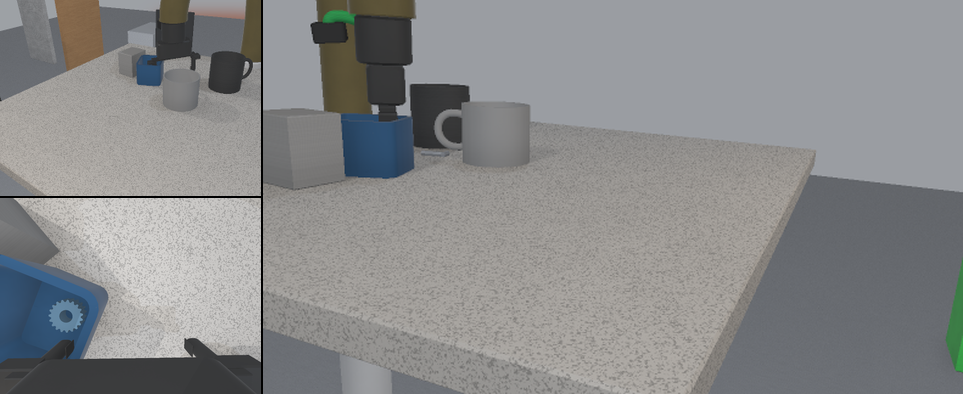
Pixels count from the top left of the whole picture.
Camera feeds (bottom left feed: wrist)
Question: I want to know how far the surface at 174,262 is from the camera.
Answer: Around 14.8 cm

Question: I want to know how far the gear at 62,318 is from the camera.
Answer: Around 13.2 cm

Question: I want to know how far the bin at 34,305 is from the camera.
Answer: Around 13.9 cm

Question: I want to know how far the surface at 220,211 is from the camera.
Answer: Around 14.6 cm

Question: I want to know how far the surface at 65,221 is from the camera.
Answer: Around 13.7 cm

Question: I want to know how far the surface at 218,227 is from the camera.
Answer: Around 14.8 cm

